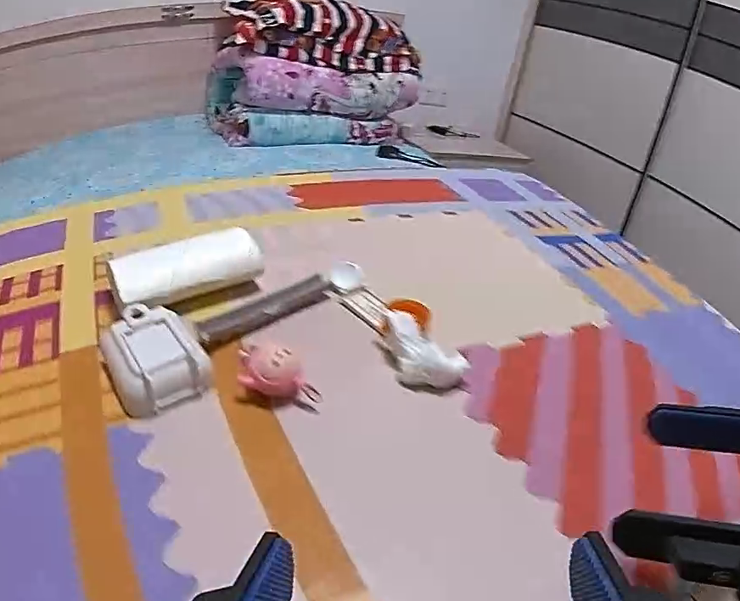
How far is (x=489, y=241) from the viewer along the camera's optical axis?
1.554 ft

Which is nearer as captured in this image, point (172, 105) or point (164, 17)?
point (164, 17)

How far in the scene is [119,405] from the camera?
9.91 inches

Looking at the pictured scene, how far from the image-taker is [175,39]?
1.651 metres

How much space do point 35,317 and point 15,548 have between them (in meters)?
0.178

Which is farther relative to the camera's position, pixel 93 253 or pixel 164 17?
pixel 164 17

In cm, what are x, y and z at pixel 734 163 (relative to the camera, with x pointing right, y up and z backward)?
(122.2, 55.3, -145.2)

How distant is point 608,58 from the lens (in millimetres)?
1857

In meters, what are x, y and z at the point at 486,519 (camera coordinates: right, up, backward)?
(0.054, -0.101, -0.222)

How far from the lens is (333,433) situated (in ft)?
0.840

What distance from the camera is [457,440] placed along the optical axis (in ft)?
0.860

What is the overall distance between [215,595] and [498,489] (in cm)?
18.2

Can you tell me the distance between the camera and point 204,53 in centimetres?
174.2

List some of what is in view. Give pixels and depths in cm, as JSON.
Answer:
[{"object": "pink toy", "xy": [271, 367], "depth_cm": 26.2}, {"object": "white roll", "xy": [186, 266], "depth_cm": 32.0}, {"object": "wardrobe", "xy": [715, 45], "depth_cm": 142.4}, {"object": "white box", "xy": [152, 359], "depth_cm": 25.3}, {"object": "patchwork mat", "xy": [419, 512], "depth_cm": 22.1}, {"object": "orange cap", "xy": [412, 309], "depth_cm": 33.5}]

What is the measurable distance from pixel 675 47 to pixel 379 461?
2.046 metres

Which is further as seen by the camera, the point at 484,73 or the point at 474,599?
the point at 484,73

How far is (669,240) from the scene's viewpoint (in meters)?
1.740

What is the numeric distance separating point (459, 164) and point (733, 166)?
104.6 cm
